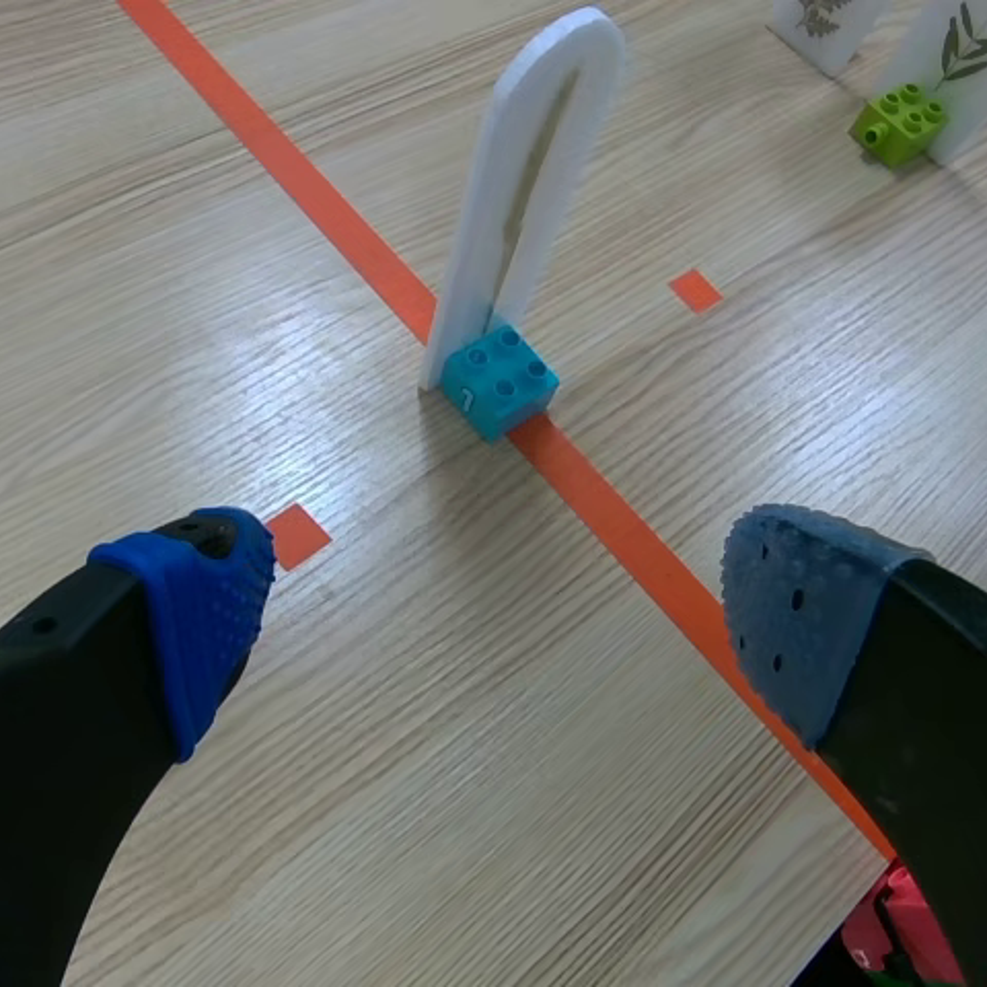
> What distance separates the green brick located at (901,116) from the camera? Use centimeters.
Approx. 40 centimeters
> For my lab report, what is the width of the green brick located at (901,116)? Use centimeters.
Approx. 4 centimeters
